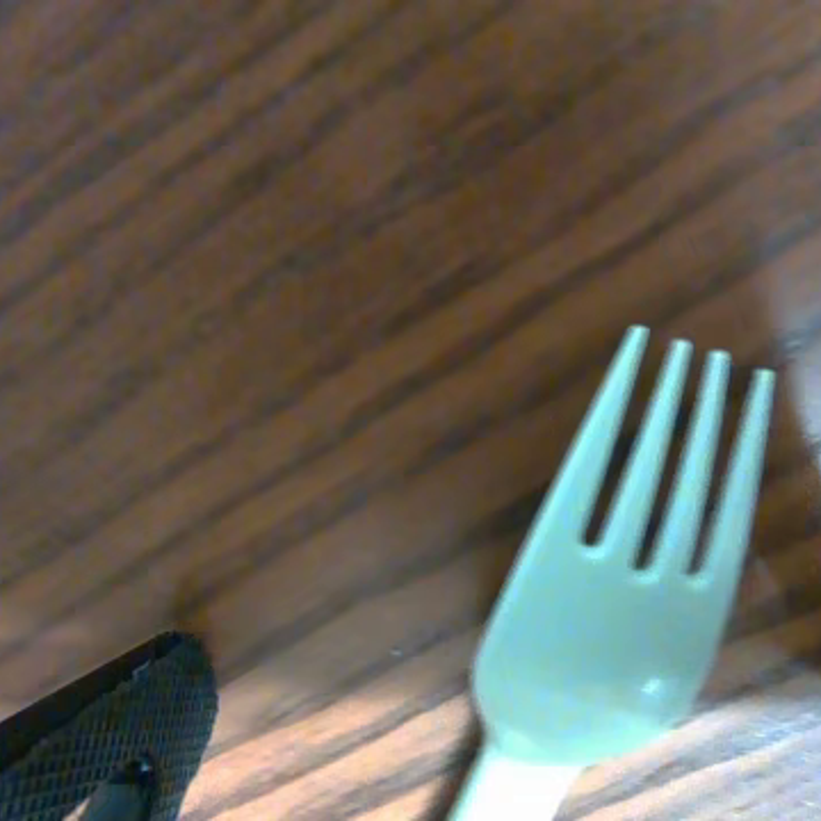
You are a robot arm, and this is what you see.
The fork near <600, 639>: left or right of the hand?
Right.
